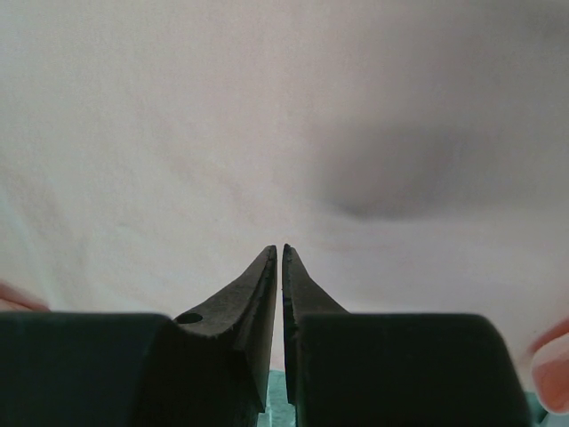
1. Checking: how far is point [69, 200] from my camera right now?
19.5 centimeters
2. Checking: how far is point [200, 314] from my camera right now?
8.0 centimeters
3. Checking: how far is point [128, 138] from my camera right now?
17.5 centimeters
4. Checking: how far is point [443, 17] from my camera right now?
14.1 centimeters
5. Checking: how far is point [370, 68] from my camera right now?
15.2 centimeters
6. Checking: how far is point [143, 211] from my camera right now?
19.4 centimeters
